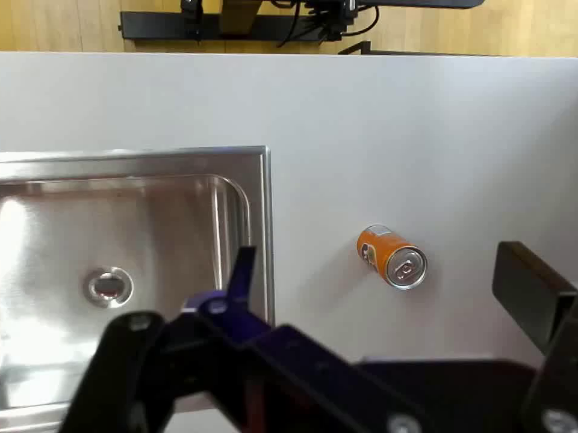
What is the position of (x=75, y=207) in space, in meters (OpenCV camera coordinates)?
(-0.297, -0.012, 0.618)

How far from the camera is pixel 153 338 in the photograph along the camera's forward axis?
10.4 centimetres

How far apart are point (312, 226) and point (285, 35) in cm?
102.0

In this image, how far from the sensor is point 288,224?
0.587 m

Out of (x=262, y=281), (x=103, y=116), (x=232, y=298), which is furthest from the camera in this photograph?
(x=262, y=281)

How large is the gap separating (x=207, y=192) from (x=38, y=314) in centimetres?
30.1

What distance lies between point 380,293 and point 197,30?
106.3 centimetres

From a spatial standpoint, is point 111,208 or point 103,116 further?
point 111,208

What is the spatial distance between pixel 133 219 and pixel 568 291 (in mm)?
596

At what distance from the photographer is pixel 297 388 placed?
81mm

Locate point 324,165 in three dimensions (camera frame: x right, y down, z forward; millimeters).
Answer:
(47, -68, 579)

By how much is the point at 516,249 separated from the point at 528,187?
0.563 metres

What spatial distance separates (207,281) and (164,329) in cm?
57.7

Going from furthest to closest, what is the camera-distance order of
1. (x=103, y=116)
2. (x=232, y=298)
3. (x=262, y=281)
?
(x=262, y=281)
(x=103, y=116)
(x=232, y=298)

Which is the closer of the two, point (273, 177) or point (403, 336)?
point (273, 177)

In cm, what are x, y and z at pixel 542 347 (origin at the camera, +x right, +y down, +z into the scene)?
(7.6, 3.9, 13.2)

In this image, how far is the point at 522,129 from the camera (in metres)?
0.618

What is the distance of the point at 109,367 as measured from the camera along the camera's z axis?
0.308 ft

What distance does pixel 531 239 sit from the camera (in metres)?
0.658

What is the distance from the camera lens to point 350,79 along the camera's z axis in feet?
1.843

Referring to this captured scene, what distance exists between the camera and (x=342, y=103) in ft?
1.858

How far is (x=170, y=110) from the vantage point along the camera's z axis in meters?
0.533
